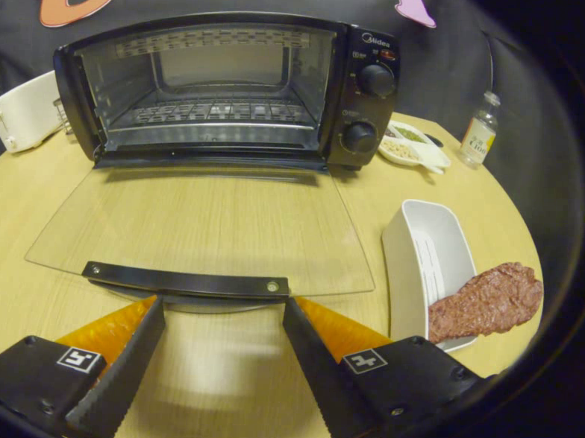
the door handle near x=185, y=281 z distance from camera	136 mm.
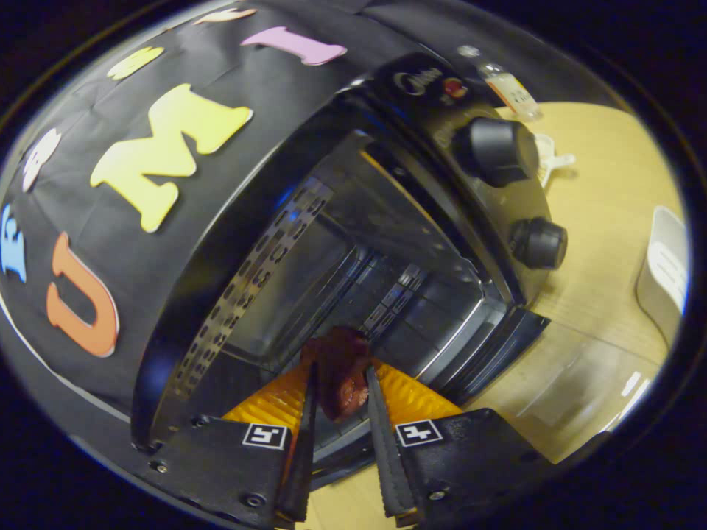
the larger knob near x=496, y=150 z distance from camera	68 mm.
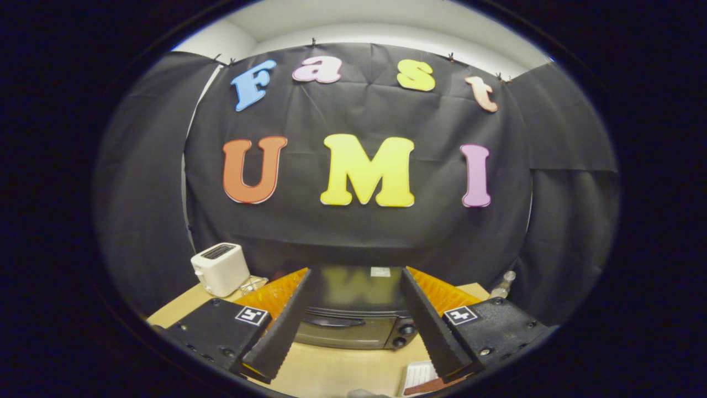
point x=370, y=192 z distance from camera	671 mm.
